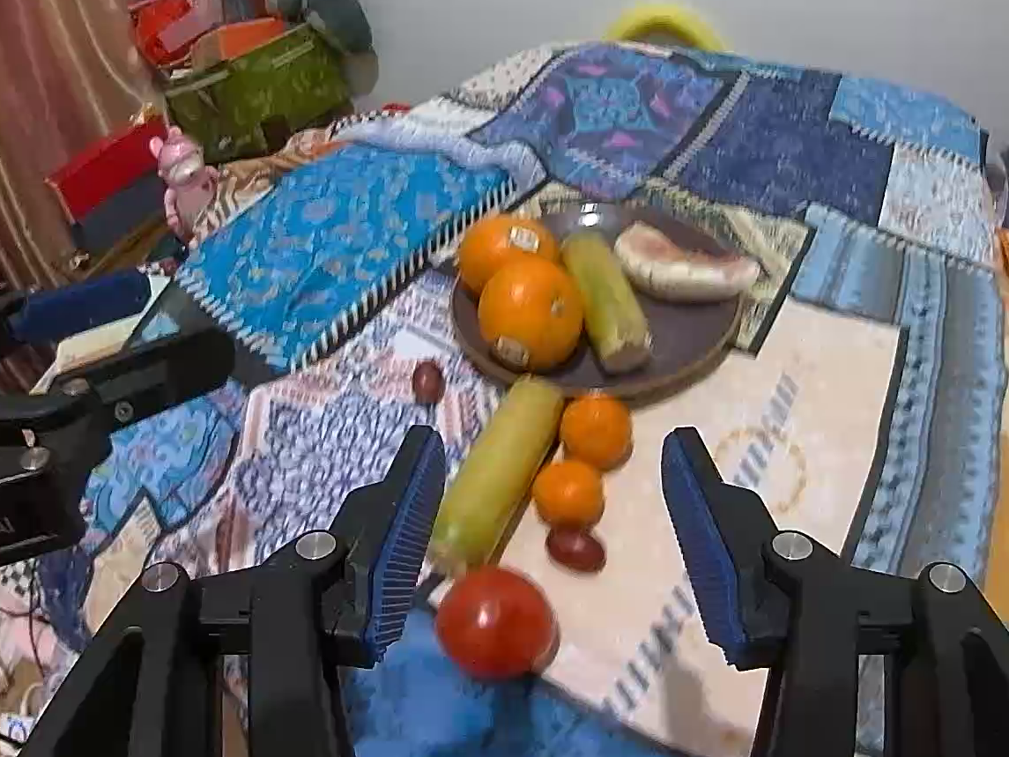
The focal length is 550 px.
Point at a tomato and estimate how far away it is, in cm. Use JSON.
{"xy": [495, 621], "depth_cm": 18.3}
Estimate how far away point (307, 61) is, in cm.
139.9
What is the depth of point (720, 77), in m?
0.61
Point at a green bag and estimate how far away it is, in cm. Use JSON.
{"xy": [257, 88], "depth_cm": 125.7}
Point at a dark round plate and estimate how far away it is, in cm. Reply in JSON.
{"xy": [698, 361], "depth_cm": 29.8}
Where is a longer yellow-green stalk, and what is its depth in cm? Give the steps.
Position in the image: (500, 471)
Opposite edges: (463, 461), (529, 496)
Size in pixels = √((529 - 463)² + (496 - 461)²) = 75 px
True size ≈ 3.6 cm
Distance = focal length × true size / size in pixels = 550 × 3.6 / 75 = 26.4 cm
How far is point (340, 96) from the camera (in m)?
1.59
